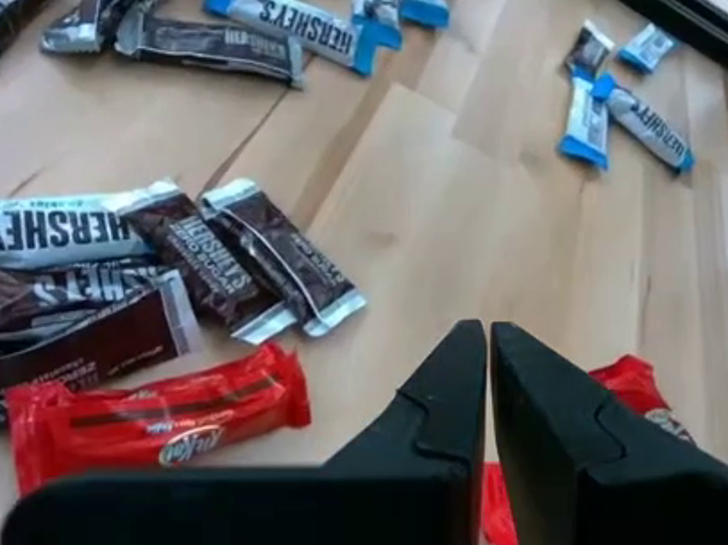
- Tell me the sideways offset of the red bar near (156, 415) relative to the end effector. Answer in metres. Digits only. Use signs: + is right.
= -0.095
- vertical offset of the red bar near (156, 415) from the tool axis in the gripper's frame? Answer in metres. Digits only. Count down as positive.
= 0.053
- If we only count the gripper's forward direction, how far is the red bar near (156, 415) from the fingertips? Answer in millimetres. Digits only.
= 50
